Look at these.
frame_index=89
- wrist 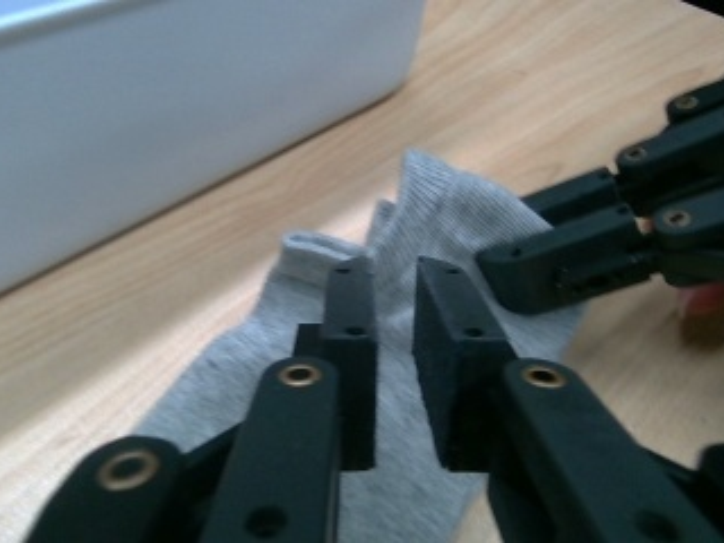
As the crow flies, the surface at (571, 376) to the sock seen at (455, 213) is 3.0 in.
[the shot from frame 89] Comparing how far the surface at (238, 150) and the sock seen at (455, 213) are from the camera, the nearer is the sock seen at (455, 213).
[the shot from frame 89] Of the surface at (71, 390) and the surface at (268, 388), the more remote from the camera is the surface at (71, 390).
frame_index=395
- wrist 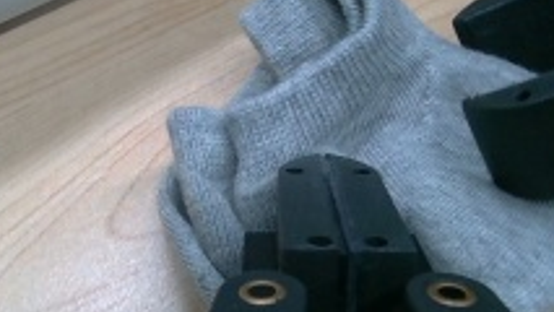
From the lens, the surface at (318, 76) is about 4.2 in away.
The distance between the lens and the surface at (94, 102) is 5.6 in.
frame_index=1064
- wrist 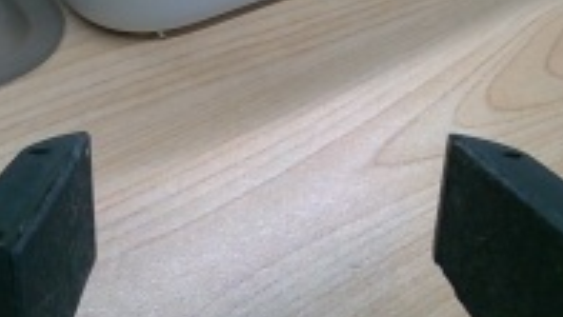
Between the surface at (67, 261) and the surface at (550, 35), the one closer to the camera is the surface at (67, 261).
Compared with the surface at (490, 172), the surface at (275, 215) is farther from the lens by 2.5 in.
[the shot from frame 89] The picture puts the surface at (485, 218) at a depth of 5.4 in.
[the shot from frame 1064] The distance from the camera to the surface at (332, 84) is 7.4 in.
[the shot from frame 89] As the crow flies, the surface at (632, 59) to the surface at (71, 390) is 12.7 in.
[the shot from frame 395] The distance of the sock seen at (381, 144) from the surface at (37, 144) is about 3.2 in.
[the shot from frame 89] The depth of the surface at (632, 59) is 11.3 in.
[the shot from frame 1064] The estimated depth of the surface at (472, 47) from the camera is 8.3 in.
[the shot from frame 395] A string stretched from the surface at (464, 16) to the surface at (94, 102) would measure 3.6 in.
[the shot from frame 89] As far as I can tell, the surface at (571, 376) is 2.7 in from the camera.
